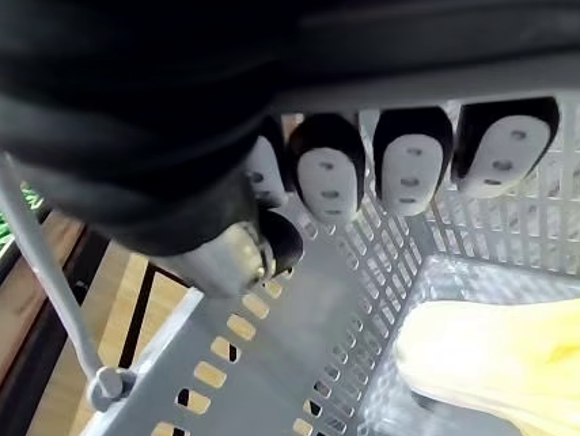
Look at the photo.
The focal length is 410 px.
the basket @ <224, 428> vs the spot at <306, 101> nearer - the spot at <306, 101>
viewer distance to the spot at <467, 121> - 0.084 metres
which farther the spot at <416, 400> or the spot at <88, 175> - the spot at <416, 400>
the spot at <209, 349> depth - 0.174 metres
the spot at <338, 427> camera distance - 0.275 metres
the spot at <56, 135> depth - 0.058 metres
